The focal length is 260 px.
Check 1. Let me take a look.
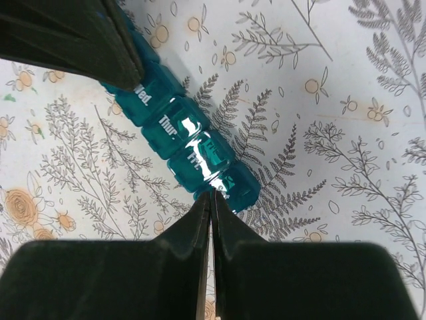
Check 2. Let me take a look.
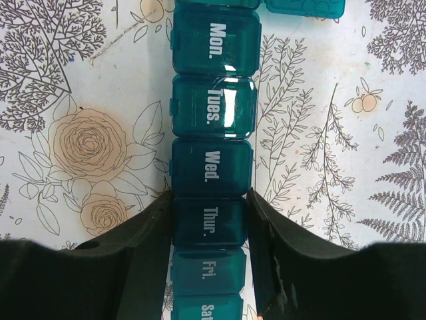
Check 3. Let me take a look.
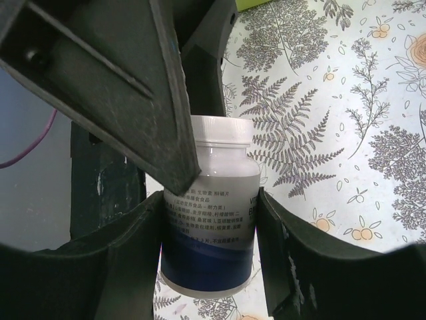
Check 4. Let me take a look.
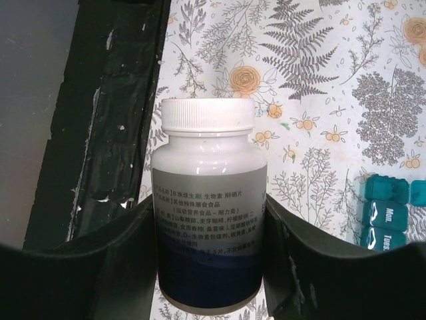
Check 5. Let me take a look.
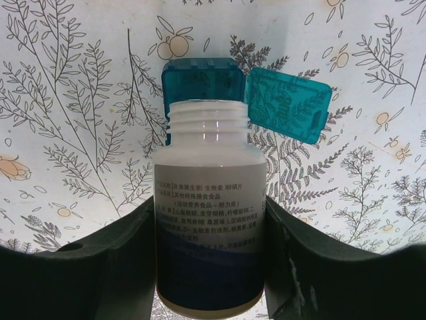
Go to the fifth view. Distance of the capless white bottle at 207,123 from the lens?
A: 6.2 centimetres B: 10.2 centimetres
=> B: 10.2 centimetres
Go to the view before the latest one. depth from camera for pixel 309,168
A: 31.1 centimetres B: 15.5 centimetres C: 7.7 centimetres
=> A: 31.1 centimetres
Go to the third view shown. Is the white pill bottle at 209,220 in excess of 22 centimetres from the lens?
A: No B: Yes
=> A: No
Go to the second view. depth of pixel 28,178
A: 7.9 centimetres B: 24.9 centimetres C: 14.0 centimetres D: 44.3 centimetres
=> C: 14.0 centimetres
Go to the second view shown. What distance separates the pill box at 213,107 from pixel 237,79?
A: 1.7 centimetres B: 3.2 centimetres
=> A: 1.7 centimetres
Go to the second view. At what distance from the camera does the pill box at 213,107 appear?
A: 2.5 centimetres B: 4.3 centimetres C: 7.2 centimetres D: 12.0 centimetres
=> D: 12.0 centimetres
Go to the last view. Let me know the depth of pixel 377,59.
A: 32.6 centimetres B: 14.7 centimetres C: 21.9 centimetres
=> B: 14.7 centimetres
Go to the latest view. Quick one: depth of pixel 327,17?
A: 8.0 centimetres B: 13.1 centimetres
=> B: 13.1 centimetres
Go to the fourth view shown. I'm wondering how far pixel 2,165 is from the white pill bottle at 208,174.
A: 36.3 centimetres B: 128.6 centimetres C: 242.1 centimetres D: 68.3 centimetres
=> A: 36.3 centimetres
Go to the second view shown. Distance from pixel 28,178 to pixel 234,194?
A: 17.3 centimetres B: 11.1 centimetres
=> B: 11.1 centimetres
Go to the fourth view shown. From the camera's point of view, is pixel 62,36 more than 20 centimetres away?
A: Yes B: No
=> A: Yes
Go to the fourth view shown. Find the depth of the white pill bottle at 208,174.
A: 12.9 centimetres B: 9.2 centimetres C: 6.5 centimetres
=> B: 9.2 centimetres
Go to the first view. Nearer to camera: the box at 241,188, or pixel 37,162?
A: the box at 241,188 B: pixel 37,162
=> A: the box at 241,188
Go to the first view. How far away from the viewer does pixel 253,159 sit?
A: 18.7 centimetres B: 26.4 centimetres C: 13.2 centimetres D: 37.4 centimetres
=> A: 18.7 centimetres
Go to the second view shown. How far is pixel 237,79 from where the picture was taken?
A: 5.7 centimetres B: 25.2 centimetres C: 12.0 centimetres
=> C: 12.0 centimetres
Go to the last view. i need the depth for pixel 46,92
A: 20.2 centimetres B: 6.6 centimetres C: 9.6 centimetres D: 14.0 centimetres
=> D: 14.0 centimetres
